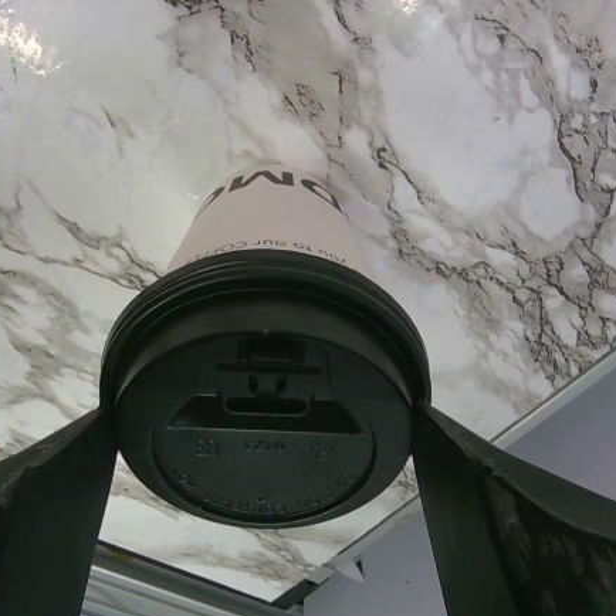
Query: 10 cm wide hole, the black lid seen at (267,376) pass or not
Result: yes
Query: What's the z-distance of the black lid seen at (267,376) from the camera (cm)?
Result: 12.9
